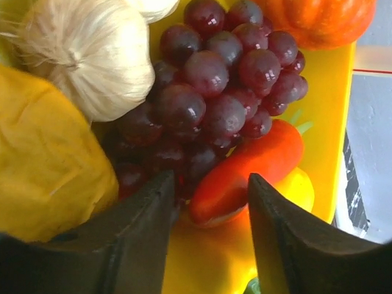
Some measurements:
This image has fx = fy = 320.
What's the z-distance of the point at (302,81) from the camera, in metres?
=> The camera is 0.194 m from the point at (302,81).
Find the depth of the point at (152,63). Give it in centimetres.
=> 16.2 cm from the camera.
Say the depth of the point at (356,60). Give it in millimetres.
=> About 257 mm.
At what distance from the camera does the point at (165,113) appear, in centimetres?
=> Looks like 13.5 cm.
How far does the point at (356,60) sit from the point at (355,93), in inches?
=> It comes to 7.5 in.
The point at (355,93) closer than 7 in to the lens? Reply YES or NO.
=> NO
